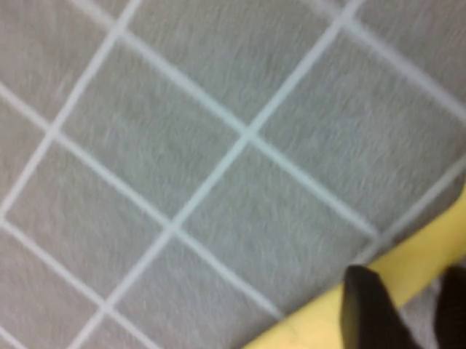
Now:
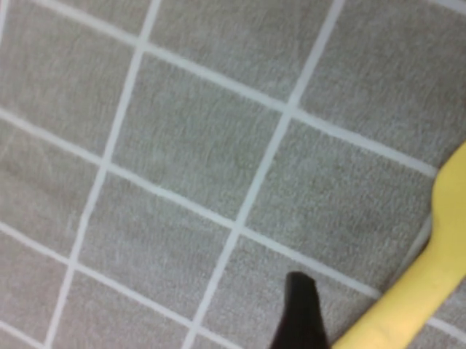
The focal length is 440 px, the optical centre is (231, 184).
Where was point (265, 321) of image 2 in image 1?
[249, 240]
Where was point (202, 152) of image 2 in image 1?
[232, 39]
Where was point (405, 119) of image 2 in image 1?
[464, 54]
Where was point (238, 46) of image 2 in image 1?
out of view
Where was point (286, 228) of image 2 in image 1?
[301, 146]
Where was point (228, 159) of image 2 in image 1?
[259, 54]
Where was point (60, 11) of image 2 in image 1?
out of view
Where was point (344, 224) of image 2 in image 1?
[364, 154]
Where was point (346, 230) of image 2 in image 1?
[364, 162]
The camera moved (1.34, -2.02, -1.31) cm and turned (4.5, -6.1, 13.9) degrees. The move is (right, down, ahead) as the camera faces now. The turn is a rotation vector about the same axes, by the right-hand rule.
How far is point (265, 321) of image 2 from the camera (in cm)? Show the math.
Same point in image 1: (249, 240)
Lens distortion: small
Without the rotation = (249, 240) rotated by (-4.5, 6.1, -13.9) degrees = (314, 264)
Parallax in y = 264 − 321 = -57 px
Pixels from centre = 264 − 184 = 80 px
Depth = (focal length × move down − pixels from centre × move ahead) ÷ parallax = (440 × (-2.02) − 80 × (-1.31)) ÷ (-57) = (-888.8 − (-104.8)) ÷ (-57) = -784 ÷ (-57) = 13.8 cm
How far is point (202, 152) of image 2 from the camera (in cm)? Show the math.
Same point in image 1: (232, 39)
Lens distortion: small
Without the rotation = (232, 39) rotated by (-4.5, 6.1, -13.9) degrees = (248, 74)
Parallax in y = 74 − 152 = -78 px
Pixels from centre = 74 − 184 = -110 px
Depth = (focal length × move down − pixels from centre × move ahead) ÷ parallax = (440 × (-2.02) − (-110) × (-1.31)) ÷ (-78) = (-888.8 − 144.1) ÷ (-78) = -1032.9 ÷ (-78) = 13.2 cm
